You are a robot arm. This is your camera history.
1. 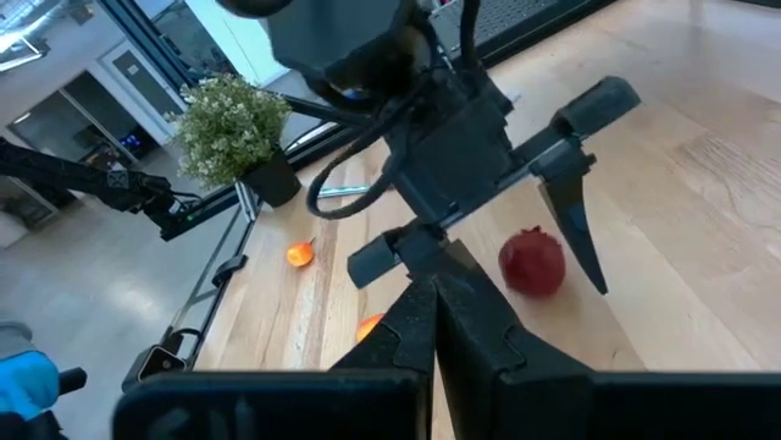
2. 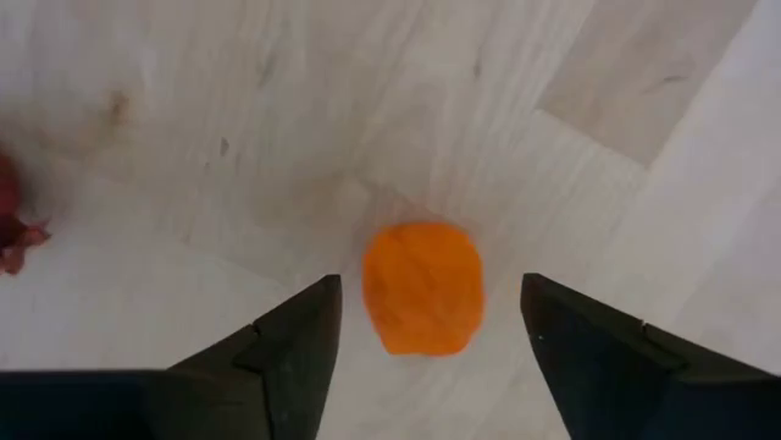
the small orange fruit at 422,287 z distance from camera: 4.4 inches
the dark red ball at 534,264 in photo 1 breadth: 1.8 inches
